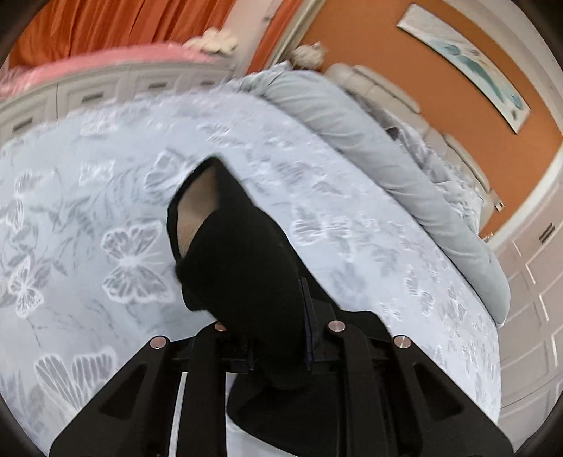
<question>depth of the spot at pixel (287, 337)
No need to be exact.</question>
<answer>72 mm</answer>
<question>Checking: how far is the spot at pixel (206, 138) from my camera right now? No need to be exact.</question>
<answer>436 mm</answer>
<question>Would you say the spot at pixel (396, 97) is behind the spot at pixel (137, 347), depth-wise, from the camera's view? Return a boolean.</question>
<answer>true</answer>
